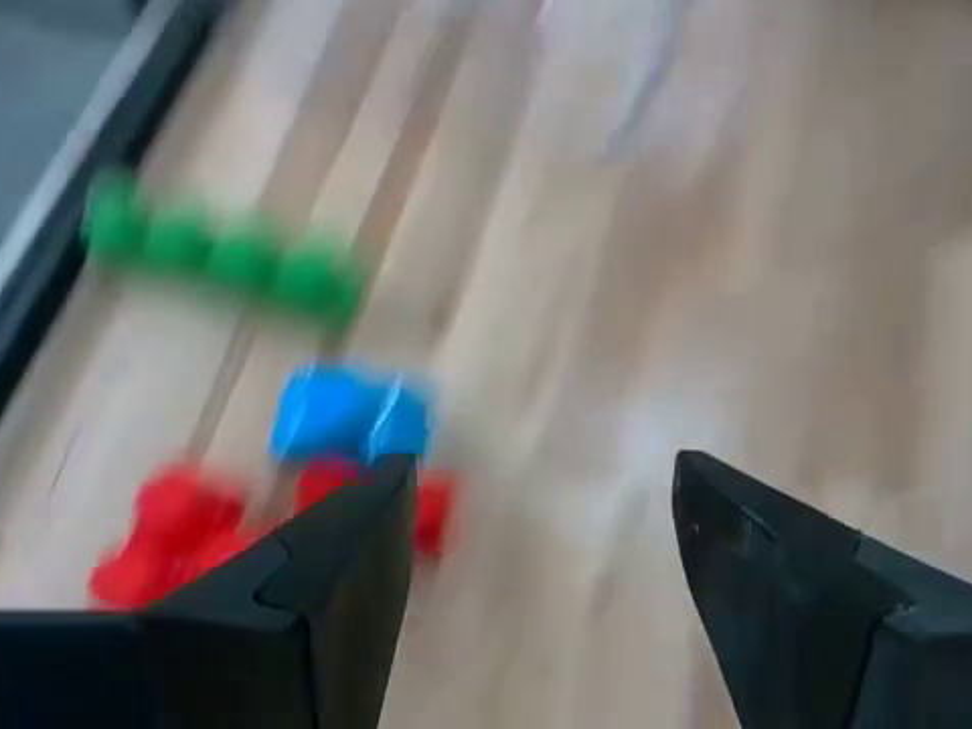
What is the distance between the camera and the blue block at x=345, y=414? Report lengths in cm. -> 24
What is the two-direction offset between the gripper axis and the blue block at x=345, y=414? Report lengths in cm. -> left: 7, down: 4
